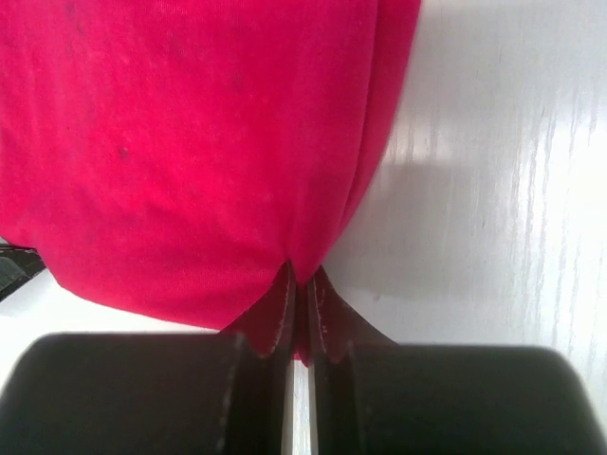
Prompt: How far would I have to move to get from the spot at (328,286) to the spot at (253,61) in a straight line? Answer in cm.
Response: Going straight from the spot at (328,286) to the spot at (253,61) covers 8.8 cm.

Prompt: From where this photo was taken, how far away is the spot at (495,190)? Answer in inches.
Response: Along the camera's viewing axis, the spot at (495,190) is 4.8 in out.

